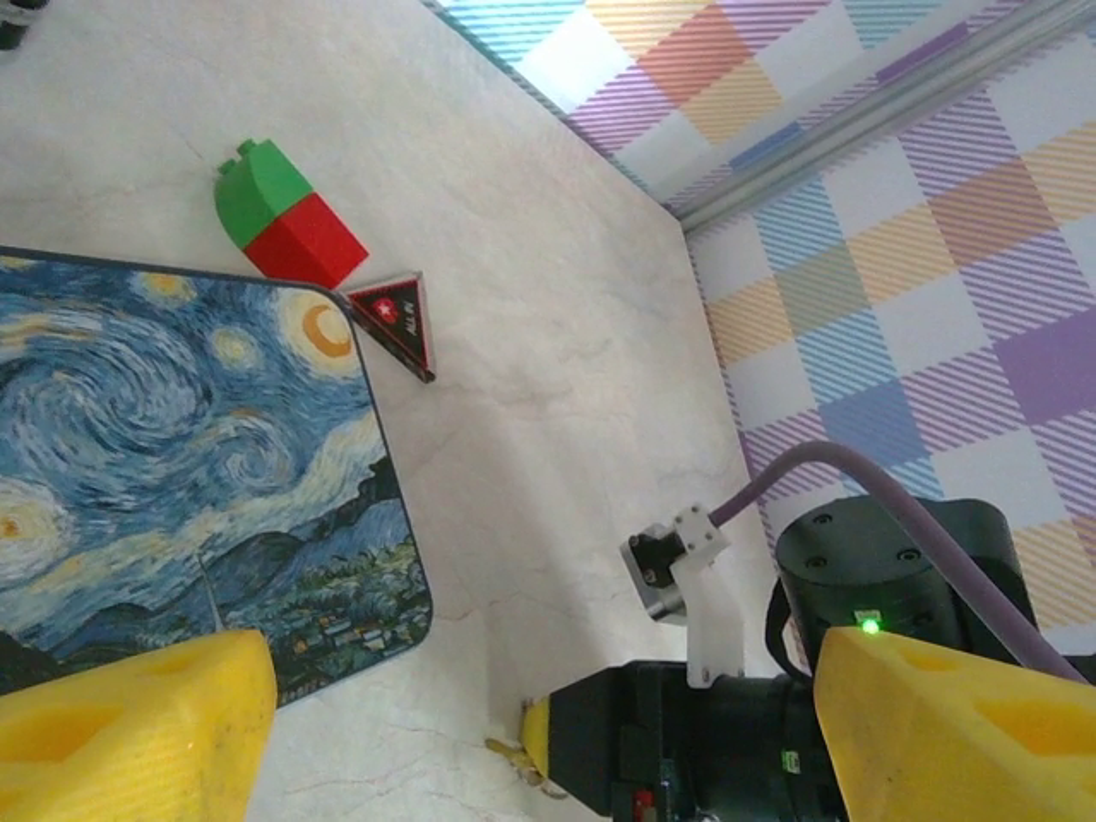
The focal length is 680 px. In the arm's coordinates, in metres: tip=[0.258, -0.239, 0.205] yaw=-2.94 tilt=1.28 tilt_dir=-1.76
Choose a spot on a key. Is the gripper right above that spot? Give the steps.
Key: at (511, 752)
Where the gripper would land: (23, 787)
Gap right in the image ≈ 0.199 m
Gap up in the image ≈ 0.033 m
Image right, in the arm's axes = (cos(yaw), sin(yaw)) = (cos(-2.94), sin(-2.94)) = (-0.980, -0.200)
Image up, in the arm's axes = (-sin(yaw), cos(yaw)) = (0.200, -0.980)
Move = gap right * image right + gap up * image up = 0.199 * (-0.980, -0.200) + 0.033 * (0.200, -0.980) = (-0.188, -0.072) m
Goal = tip + move = (0.258, -0.239) + (-0.188, -0.072) = (0.070, -0.311) m
Length of the move = sqrt((-0.188)^2 + (-0.072)^2) = 0.201 m
Lined up (within 0.02 m)? 0.201 >= 0.02, so no
